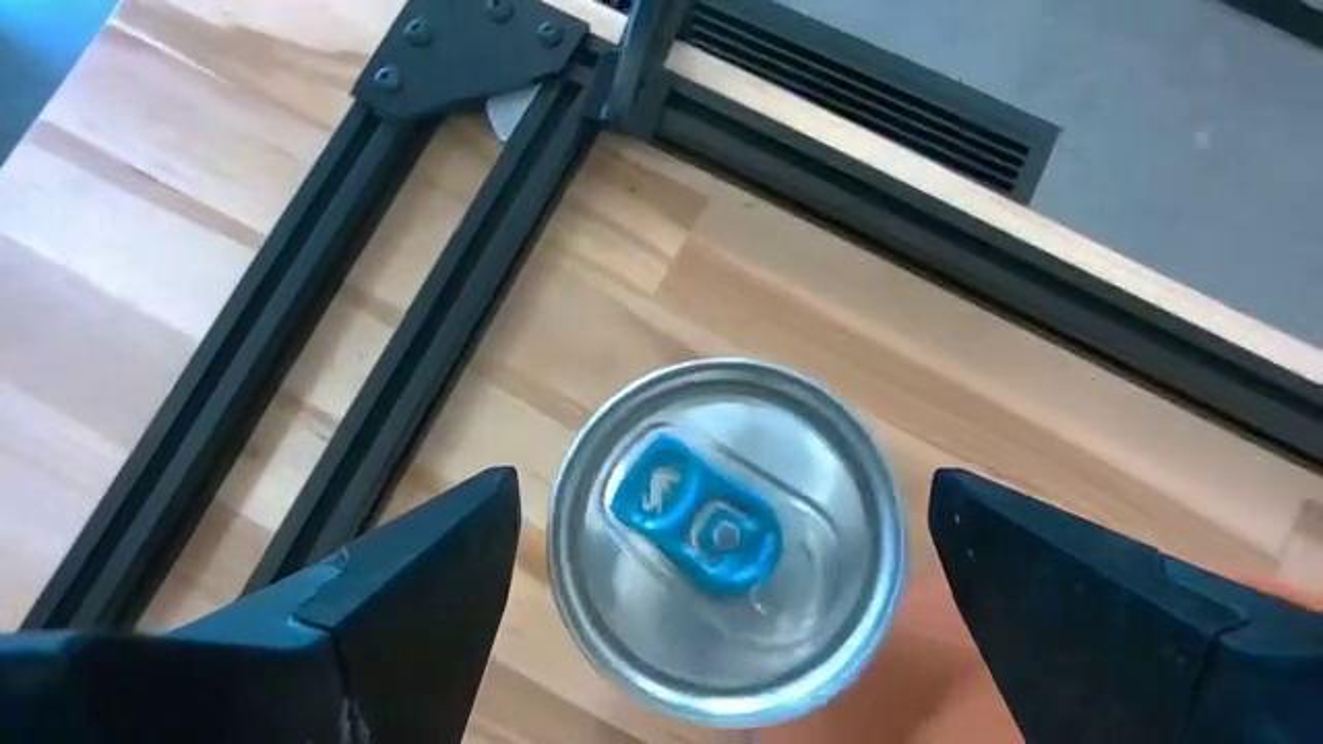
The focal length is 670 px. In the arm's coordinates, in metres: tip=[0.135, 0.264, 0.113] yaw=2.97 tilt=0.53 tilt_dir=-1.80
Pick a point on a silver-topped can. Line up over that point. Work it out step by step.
Silver-topped can: at (724, 542)
Going straight down, the gripper lands at: (729, 495)
Error right in the image ~ -0.002 m
Error up in the image ~ -0.006 m
Image right, in the arm's axes = (cos(yaw), sin(yaw)) = (cos(2.97), sin(2.97)) = (-0.985, 0.171)
Image up, in the arm's axes = (-sin(yaw), cos(yaw)) = (-0.171, -0.985)
Move = error right * image right + error up * image up = -0.002 * (-0.985, 0.171) + (-0.006) * (-0.171, -0.985) = (0.003, 0.006) m
Goal = tip + move = (0.135, 0.264) + (0.003, 0.006) = (0.138, 0.270) m
Distance to move = sqrt(0.003**2 + 0.006**2) = 0.007 m
Lined up before the move (within 0.02 m)? 0.007 < 0.02, so yes
